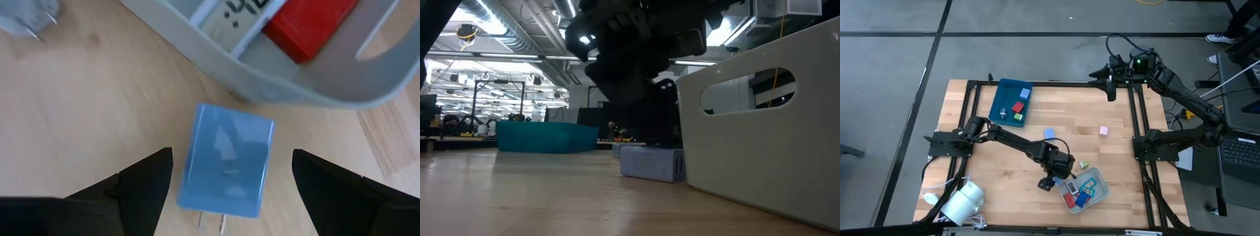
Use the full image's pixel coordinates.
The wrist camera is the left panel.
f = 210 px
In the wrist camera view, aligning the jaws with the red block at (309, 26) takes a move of 5.1 centimetres right and 6.6 centimetres up.
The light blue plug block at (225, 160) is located 0.6 centimetres from the end effector's fingertips.
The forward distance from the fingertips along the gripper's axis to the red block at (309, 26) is 4.8 centimetres.
